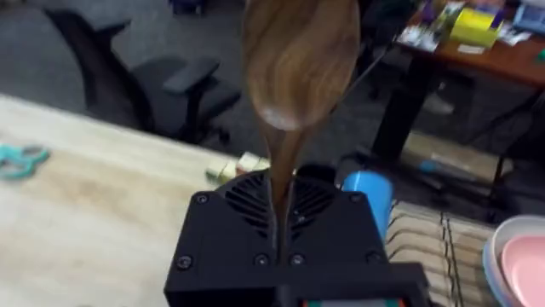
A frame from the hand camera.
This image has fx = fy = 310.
Prompt: Would you say the spot at (x=484, y=66) sits under 170 centimeters away from the camera?
Response: yep

Prompt: Quick one: depth of the rack located at (x=430, y=247) (cm)? Number only.
Response: 48.6

Prompt: What's the z-distance of the pink bowl located at (x=519, y=263) from the camera (cm)? Number only.
Response: 41.8

Prompt: Depth to the spot at (x=180, y=226), please. Report lengths in cm. Number only.
Response: 48.4

Prompt: Camera distance of the blue cup located at (x=376, y=189) (cm)? Number only.
Response: 44.1

